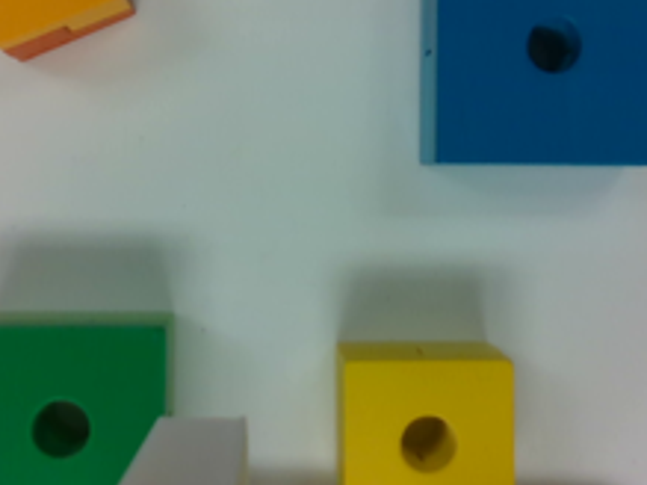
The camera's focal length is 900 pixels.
Question: Does point (562,273) sit beyond the 20 in mark from the camera?
a: No b: Yes
Answer: a

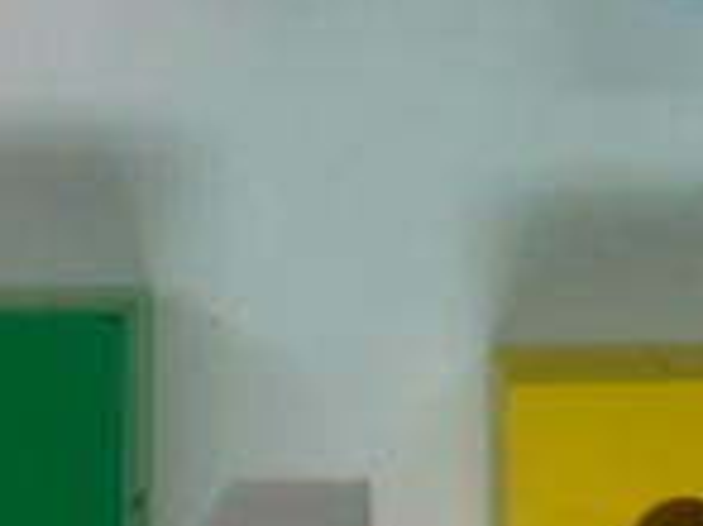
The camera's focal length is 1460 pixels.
Question: Does point (667,11) sit beyond the 6 in mark from the camera?
a: No b: Yes
Answer: b

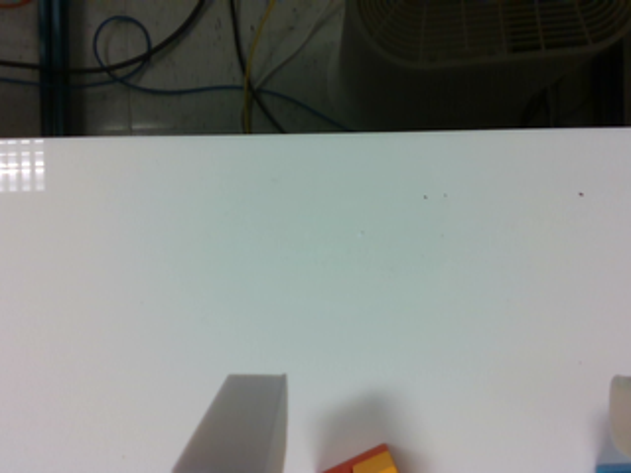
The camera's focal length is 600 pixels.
Question: Does point (77,180) sit beyond the 7 in mark from the camera?
a: Yes b: No
Answer: a

